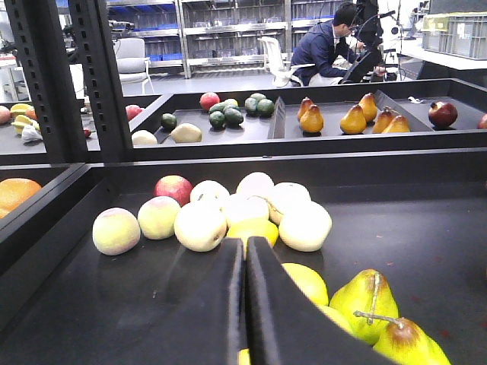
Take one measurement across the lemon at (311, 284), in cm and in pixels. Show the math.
True span ≈ 6.3 cm
Edge pixels: (293, 263), (327, 302)
Span in pixels = √((327 − 293)² + (302 − 263)²) = 52 px
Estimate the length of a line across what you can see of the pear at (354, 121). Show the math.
True span ≈ 7.3 cm
Edge pixels: (346, 113), (363, 130)
Span in pixels = √((363 − 346)² + (130 − 113)²) = 24 px
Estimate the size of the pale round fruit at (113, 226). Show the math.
True span ≈ 7.9 cm
Edge pixels: (108, 209), (122, 253)
Span in pixels = √((122 − 108)² + (253 − 209)²) = 46 px
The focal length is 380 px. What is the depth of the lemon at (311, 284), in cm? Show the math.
Depth = focal length × true span ÷ span in pixels = 380 × 6.3 ÷ 52 = 46.0 cm
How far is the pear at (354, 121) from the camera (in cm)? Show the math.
Depth = focal length × true span ÷ span in pixels = 380 × 7.3 ÷ 24 = 115.6 cm
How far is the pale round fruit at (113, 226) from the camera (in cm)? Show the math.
Depth = focal length × true span ÷ span in pixels = 380 × 7.9 ÷ 46 = 65.3 cm
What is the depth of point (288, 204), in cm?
64.4
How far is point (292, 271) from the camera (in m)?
0.471
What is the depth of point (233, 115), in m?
1.300
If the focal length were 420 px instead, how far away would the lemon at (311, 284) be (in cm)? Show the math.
Depth = focal length × true span ÷ span in pixels = 420 × 6.3 ÷ 52 = 50.9 cm
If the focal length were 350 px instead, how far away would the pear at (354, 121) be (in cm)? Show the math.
Depth = focal length × true span ÷ span in pixels = 350 × 7.3 ÷ 24 = 106.5 cm
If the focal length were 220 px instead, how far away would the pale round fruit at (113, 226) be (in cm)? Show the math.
Depth = focal length × true span ÷ span in pixels = 220 × 7.9 ÷ 46 = 37.8 cm
